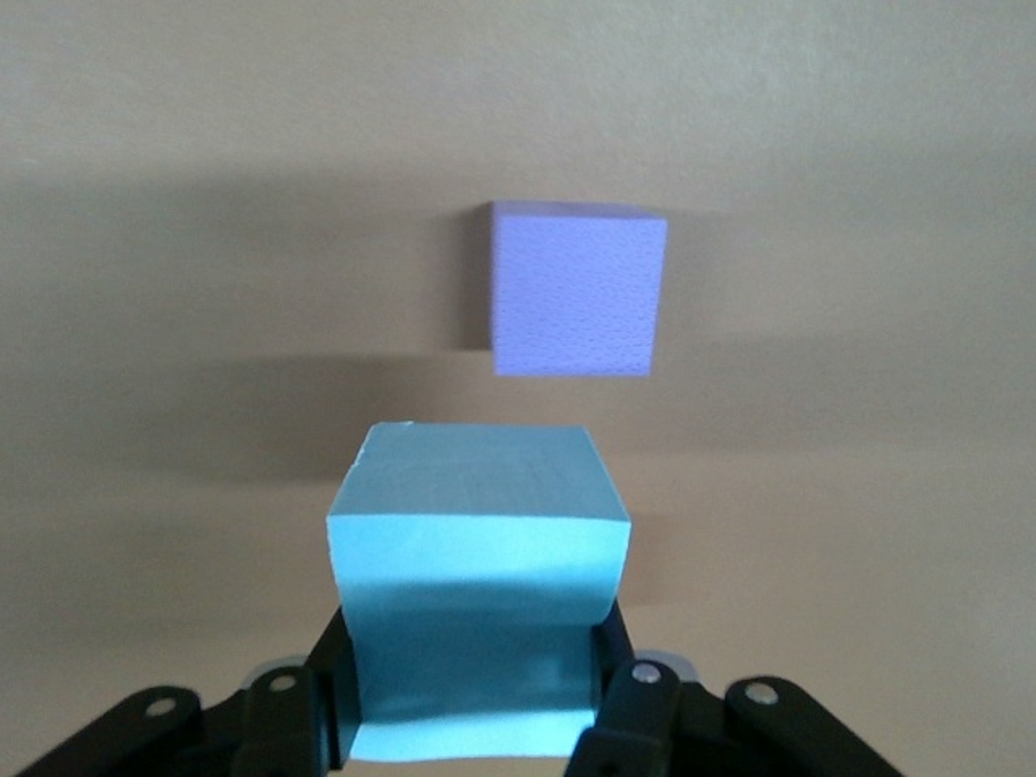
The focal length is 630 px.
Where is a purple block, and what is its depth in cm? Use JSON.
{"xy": [577, 288], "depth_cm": 22.0}
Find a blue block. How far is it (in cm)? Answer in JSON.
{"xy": [478, 606], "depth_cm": 12.8}
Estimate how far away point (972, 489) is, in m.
0.35
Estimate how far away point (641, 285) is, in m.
0.22
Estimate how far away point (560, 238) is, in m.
0.21
